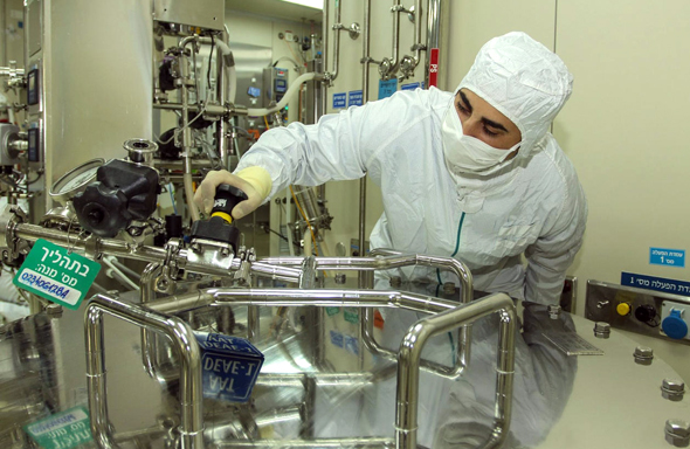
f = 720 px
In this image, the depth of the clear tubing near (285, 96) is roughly 223.1cm.
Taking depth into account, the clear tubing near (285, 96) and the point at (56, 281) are 125.6cm apart.
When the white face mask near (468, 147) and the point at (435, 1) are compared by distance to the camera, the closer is the white face mask near (468, 147).
